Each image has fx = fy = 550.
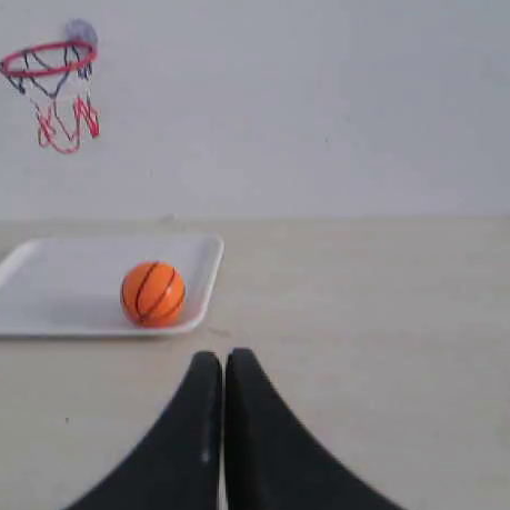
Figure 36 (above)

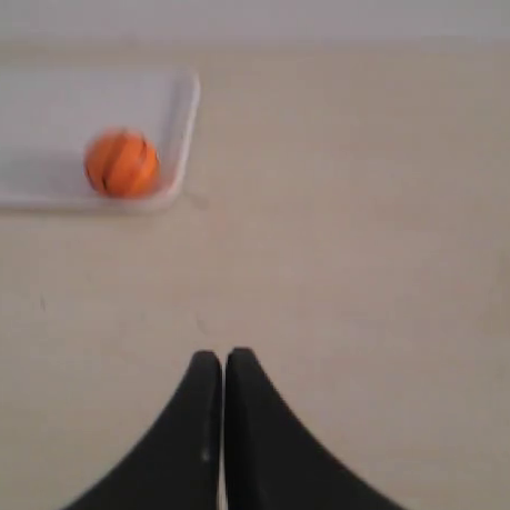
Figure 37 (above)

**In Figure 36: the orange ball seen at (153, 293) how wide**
5.8 centimeters.

